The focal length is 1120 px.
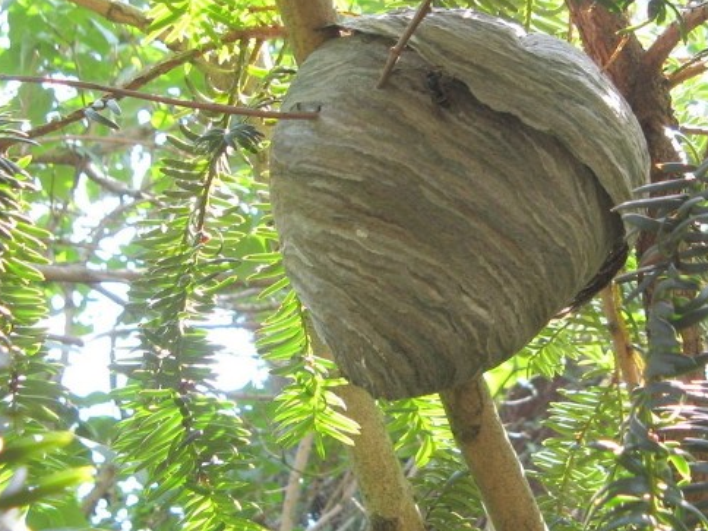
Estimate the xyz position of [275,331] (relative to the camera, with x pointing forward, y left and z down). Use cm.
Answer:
(93, 6, 5)

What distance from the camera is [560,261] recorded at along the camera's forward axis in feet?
2.43

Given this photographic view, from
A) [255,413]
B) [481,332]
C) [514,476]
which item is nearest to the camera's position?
[481,332]

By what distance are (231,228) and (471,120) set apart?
0.89ft

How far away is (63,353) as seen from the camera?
2.13 metres

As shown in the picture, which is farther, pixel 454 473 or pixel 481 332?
pixel 454 473

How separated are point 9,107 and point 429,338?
39 centimetres

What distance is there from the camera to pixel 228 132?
2.69 ft

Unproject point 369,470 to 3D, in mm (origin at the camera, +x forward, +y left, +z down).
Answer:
(984, -14, 179)

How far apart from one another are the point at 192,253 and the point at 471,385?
0.79 feet

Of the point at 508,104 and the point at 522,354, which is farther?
the point at 522,354

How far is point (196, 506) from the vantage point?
849 millimetres

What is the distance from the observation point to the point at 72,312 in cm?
233

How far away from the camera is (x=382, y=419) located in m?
1.06

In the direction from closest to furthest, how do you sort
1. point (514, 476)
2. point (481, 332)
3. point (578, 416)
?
point (481, 332) → point (514, 476) → point (578, 416)

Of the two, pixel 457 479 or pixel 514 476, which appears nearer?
pixel 514 476

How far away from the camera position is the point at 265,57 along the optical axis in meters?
1.29

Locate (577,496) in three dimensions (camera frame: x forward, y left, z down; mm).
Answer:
(1009, -201, 208)

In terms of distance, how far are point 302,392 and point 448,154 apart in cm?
25

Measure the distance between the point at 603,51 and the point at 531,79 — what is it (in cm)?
22

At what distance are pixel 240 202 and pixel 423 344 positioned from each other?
0.33 metres

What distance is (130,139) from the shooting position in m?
2.02

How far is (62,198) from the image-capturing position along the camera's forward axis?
241 centimetres
